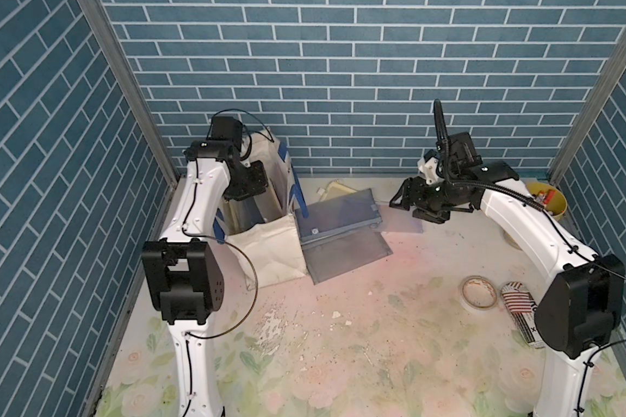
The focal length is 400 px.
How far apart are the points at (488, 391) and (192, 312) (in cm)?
62.1
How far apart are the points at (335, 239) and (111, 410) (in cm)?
61.6
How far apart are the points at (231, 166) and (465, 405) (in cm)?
66.8
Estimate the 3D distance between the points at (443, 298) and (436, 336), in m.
0.106
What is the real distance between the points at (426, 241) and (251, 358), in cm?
52.4
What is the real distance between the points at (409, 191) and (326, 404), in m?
0.467
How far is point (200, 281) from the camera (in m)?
0.583
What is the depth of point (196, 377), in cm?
62.8
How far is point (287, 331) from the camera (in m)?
0.924
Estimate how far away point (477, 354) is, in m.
0.893
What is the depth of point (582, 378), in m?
0.582
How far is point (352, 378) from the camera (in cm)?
85.3
